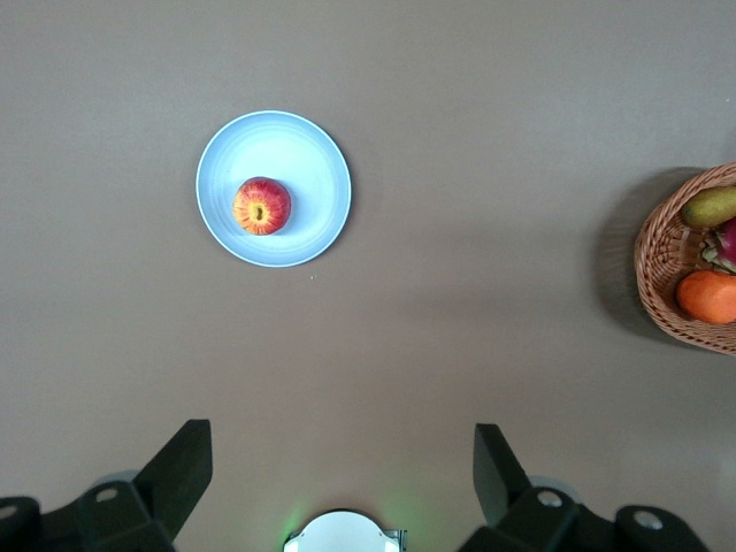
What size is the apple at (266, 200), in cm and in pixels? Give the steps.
Physical size ≈ 7.0 cm
Edge pixels: (241, 226), (282, 186)
Apparent size = sqrt((282 - 241)^2 + (226 - 186)^2) = 57 px
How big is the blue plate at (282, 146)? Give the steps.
Physical size ≈ 19.8 cm
Edge pixels: (273, 110), (273, 266)
Apparent size = 266 - 110 = 156 px
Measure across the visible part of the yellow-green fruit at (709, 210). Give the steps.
Physical size ≈ 4.7 cm
Edge pixels: (707, 189), (711, 226)
Apparent size = sqrt((711 - 707)^2 + (226 - 189)^2) = 37 px
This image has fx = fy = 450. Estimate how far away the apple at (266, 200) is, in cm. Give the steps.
Depth = focal length * physical size / apparent size = 450 * 7.0 / 57 = 55.3 cm
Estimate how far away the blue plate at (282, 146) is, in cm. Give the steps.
Depth = focal length * physical size / apparent size = 450 * 19.8 / 156 = 57.1 cm
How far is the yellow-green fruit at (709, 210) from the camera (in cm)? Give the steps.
Depth = focal length * physical size / apparent size = 450 * 4.7 / 37 = 57.2 cm
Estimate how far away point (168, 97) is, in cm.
56.3
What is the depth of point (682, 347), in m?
0.671
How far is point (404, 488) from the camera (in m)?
0.711
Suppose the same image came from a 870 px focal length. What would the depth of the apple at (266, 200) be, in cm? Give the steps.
Depth = focal length * physical size / apparent size = 870 * 7.0 / 57 = 106.8 cm
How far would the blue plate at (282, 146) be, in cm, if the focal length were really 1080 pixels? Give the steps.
Depth = focal length * physical size / apparent size = 1080 * 19.8 / 156 = 137.1 cm
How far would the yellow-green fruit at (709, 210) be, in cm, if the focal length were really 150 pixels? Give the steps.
Depth = focal length * physical size / apparent size = 150 * 4.7 / 37 = 19.1 cm
